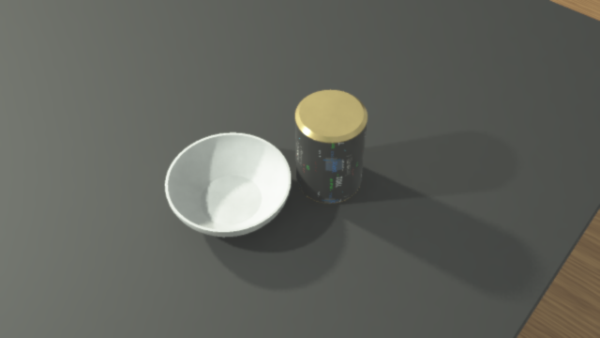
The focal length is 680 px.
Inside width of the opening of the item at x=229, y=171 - 13 cm
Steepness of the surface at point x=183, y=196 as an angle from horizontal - 40 deg
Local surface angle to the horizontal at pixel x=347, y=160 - 90 deg
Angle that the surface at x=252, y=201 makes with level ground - 0 deg
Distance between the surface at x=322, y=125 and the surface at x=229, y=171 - 15 cm
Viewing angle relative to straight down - 39 deg
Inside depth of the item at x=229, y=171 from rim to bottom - 4 cm
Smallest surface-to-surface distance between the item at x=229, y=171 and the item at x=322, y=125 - 1 cm
